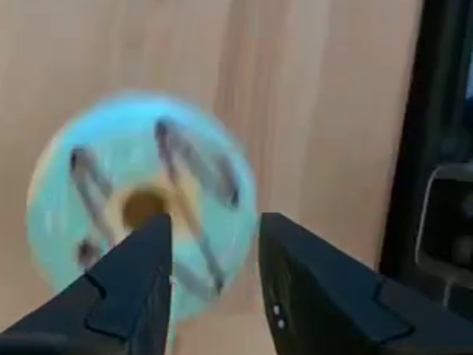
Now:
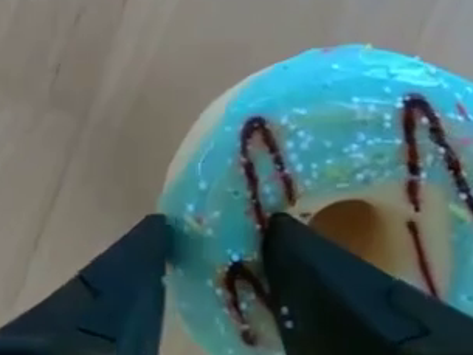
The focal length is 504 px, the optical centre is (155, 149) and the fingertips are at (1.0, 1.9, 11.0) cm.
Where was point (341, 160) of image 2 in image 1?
[129, 165]
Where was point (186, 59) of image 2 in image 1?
[17, 117]
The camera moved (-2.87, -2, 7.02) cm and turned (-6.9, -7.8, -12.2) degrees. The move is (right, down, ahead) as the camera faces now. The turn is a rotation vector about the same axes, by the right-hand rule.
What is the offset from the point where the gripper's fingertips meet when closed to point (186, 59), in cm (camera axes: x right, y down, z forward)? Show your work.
Same point in image 1: (17, 117)
Lens distortion: small
Without the rotation = (17, 117) rotated by (6.9, 7.8, 12.2) degrees = (102, 36)
Disparity in x = 102 - 186 = -84 px
Pixels from centre = 102 - 155 = -53 px
Depth = (focal length * move right - pixels from centre * move ahead) / disparity = (504 * (-2.87) - (-53) * 7.02) / (-84) = (-1446.48 - (-372.06)) / (-84) = -1074.42 / (-84) = 12.8 cm
Right of the camera = (x - centre x) * depth / focal length = (186 - 155) * 12.8 / 504 = 0.8 cm
Down from the camera = (y - centre y) * depth / focal length = (59 - 149) * 12.8 / 504 = -2.3 cm
From the fingertips = (right, down, depth) - fingertips = (0.8, -2.3, 12.8) - (1.0, 1.9, 11.0) = (-0.2, -4.2, 1.8) cm
Between the fingers? no
